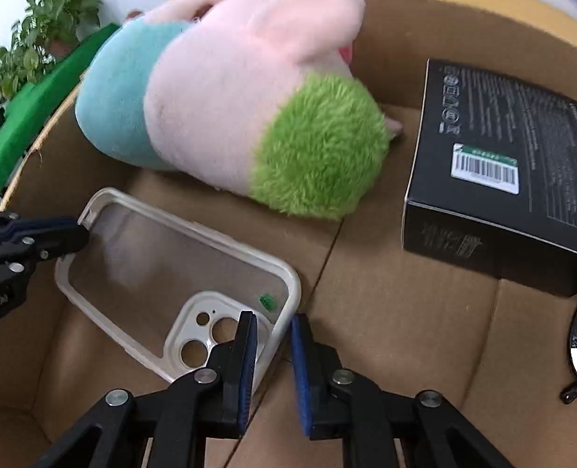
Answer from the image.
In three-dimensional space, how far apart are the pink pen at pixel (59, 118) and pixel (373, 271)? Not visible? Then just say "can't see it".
can't see it

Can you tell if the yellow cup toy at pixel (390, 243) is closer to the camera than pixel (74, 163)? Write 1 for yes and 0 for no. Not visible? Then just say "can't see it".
can't see it

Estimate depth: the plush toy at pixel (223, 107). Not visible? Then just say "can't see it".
About 10.0 cm

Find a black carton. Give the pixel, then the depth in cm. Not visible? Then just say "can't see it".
(504, 182), 8.7 cm

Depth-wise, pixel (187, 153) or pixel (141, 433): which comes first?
Pixel (141, 433)

